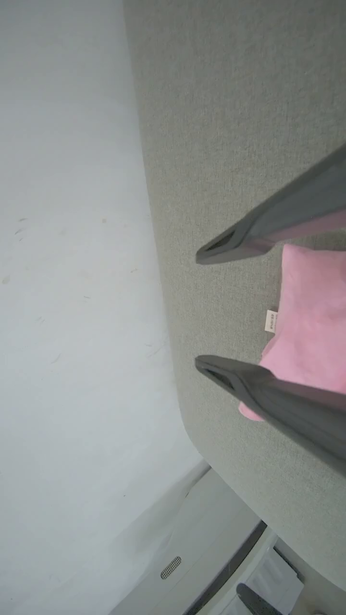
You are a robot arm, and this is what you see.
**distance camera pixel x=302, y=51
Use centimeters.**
around 16.2 centimetres

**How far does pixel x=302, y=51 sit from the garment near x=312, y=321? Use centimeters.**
around 20.1 centimetres

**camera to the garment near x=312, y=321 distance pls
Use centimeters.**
around 18.1 centimetres

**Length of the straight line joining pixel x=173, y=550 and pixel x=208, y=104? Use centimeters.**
around 126.2 centimetres

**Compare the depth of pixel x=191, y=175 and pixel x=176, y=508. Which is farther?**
pixel x=176, y=508

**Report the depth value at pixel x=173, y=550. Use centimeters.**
around 84.5 centimetres

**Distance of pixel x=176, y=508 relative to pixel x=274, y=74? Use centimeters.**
around 148.6 centimetres

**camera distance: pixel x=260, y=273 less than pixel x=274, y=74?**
no

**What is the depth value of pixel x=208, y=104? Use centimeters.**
around 24.1 centimetres

